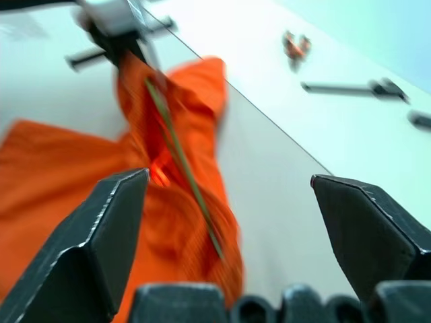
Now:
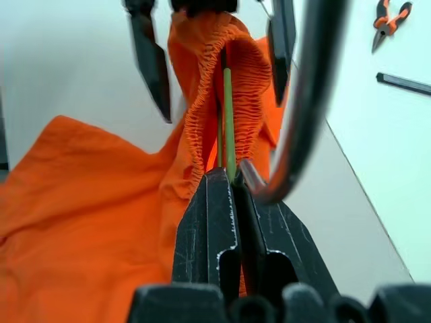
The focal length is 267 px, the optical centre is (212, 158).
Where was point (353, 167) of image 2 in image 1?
[310, 153]
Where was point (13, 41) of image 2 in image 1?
out of view
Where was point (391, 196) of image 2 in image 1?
[349, 167]
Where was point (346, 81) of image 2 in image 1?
[280, 94]
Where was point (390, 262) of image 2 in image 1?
hidden
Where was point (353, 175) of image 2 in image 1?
[313, 159]
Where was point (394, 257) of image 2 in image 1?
hidden
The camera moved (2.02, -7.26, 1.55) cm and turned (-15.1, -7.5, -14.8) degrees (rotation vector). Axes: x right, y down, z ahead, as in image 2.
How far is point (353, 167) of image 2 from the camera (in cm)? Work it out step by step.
In image 1: (310, 153)
Lens distortion: small
Corrected for the turn = (310, 153) rotated by (15.1, 7.5, 14.8) degrees = (363, 112)
Shift in y = 112 - 167 = -55 px
Pixels from centre = 112 - 158 = -46 px
Depth = (focal length * move down - pixels from centre * move ahead) / shift = (267 * (-7.26) - (-46) * 1.55) / (-55) = (-1938.42 - (-71.3)) / (-55) = -1867.12 / (-55) = 33.9 cm
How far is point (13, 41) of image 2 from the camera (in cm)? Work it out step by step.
In image 1: out of view, so can't triangulate
Estimated depth ≈ 33.0 cm
